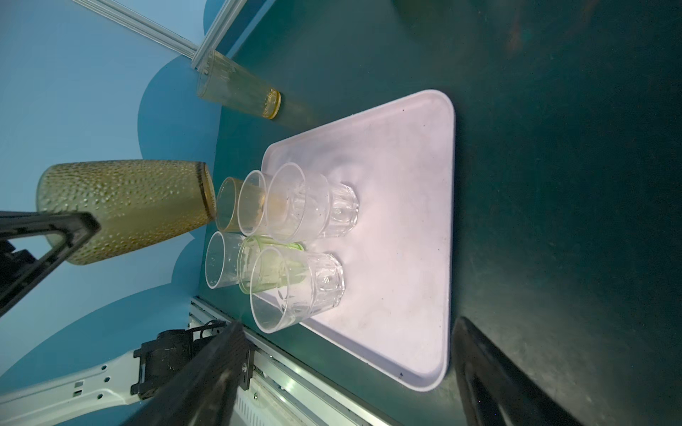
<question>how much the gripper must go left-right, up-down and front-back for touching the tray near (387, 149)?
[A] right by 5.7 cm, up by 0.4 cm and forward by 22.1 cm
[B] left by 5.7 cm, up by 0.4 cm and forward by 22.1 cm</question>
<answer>A</answer>
